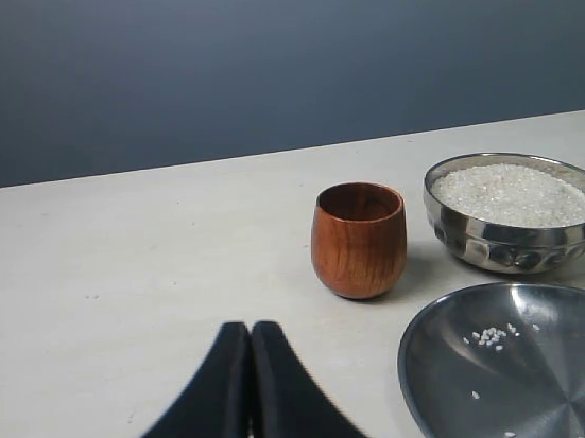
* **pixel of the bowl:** (506, 211)
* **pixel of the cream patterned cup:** cream patterned cup not found
